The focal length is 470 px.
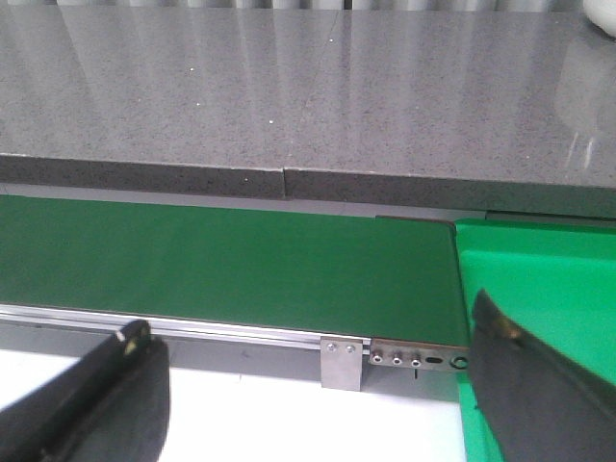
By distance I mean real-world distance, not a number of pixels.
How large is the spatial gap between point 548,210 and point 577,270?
0.252 feet

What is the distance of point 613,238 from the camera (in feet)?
1.676

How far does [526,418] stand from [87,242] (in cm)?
45.5

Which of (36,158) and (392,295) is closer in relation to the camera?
(392,295)

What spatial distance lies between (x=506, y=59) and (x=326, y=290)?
56.2 centimetres

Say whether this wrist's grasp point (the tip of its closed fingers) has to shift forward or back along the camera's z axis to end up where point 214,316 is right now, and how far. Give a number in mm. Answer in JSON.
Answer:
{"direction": "forward", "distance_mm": 274}

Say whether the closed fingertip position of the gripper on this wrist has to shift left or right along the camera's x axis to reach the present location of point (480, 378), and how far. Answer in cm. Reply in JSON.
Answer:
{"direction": "right", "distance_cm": 3.7}

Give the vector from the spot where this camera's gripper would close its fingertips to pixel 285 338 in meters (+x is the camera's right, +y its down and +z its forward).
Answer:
(-0.019, 0.063, 0.264)

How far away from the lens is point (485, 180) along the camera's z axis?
49.1 centimetres

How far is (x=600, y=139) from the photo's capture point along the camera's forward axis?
1.803 ft

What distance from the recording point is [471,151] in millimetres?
535

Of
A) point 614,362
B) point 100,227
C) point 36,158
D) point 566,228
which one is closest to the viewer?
point 614,362

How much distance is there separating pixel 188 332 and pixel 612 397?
354 millimetres

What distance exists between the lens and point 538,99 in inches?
25.20

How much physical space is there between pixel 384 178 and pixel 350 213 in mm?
62

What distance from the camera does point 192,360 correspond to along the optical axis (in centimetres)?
44.2

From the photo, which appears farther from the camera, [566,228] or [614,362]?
[566,228]

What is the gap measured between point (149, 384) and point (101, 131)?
560 millimetres

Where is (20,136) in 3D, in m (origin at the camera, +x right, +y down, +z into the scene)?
(-0.354, -0.104, 0.596)

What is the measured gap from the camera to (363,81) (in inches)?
27.87

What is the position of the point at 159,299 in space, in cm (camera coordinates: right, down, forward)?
(-12.4, 6.8, 40.6)

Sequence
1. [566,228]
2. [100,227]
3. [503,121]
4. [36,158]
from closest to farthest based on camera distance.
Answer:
1. [100,227]
2. [566,228]
3. [36,158]
4. [503,121]

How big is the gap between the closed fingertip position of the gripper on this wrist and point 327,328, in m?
0.268

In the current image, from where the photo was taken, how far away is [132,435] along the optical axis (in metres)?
0.098

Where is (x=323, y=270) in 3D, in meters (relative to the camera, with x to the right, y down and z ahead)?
(0.017, 0.046, 0.428)

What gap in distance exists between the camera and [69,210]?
0.507 meters

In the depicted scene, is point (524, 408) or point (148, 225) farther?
point (148, 225)
